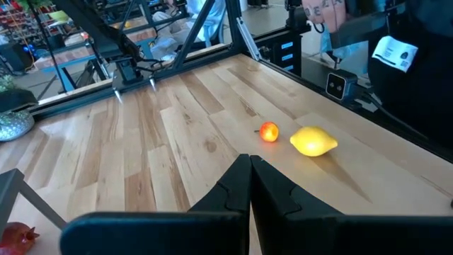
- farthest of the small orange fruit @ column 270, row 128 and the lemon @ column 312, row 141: The small orange fruit.
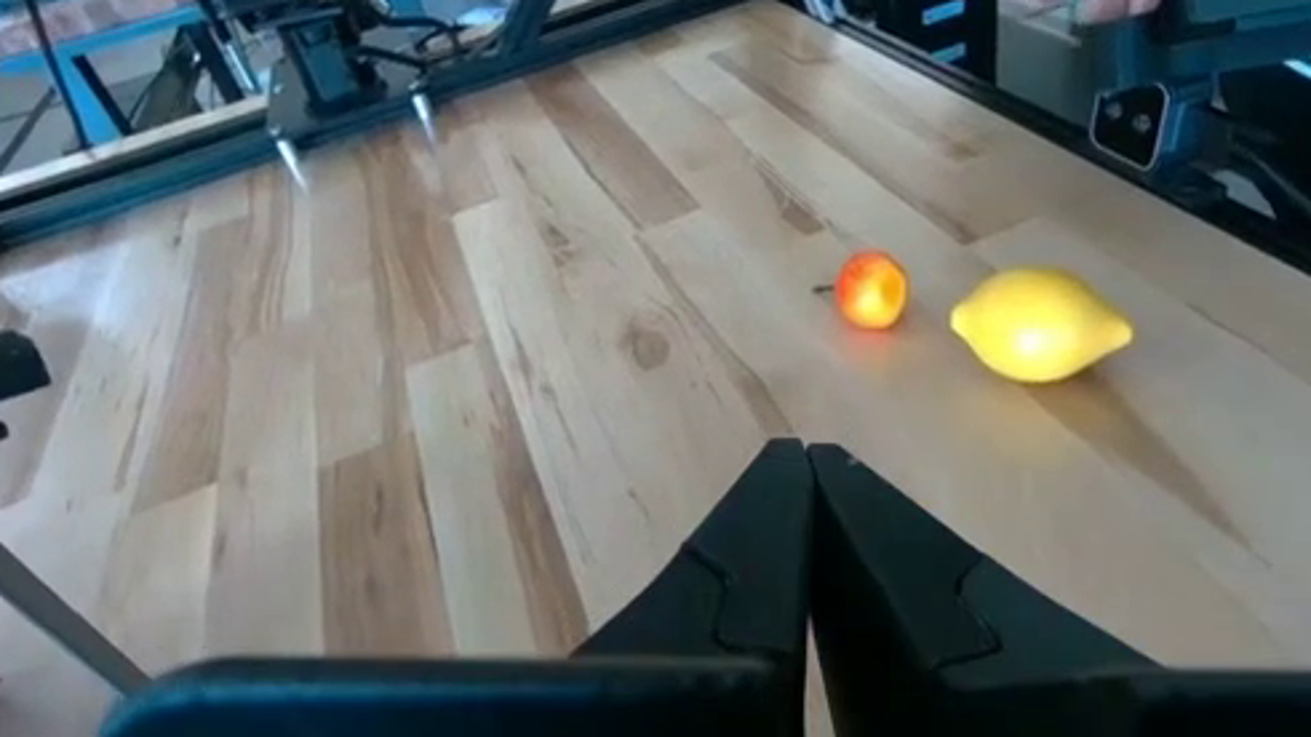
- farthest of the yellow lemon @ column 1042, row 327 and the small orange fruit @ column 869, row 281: The small orange fruit.
